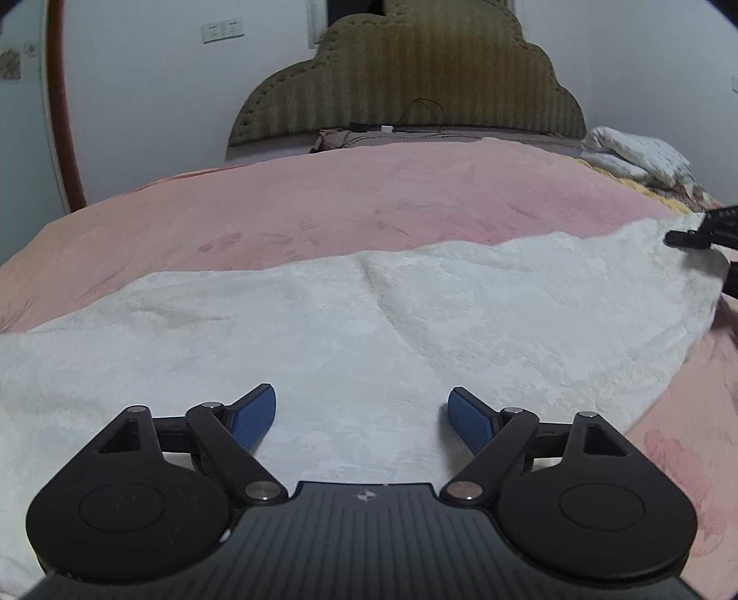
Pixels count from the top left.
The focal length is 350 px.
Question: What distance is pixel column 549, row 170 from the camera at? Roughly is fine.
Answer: 55 cm

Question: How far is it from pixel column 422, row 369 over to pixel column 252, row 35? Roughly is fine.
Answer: 153 cm

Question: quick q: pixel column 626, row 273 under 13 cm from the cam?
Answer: No

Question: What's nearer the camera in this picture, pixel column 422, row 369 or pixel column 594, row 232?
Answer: Pixel column 422, row 369

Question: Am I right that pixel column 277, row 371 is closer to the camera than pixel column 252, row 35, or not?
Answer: Yes

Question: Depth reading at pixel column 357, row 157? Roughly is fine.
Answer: 60 cm

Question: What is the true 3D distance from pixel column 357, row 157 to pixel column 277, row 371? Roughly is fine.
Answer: 55 cm

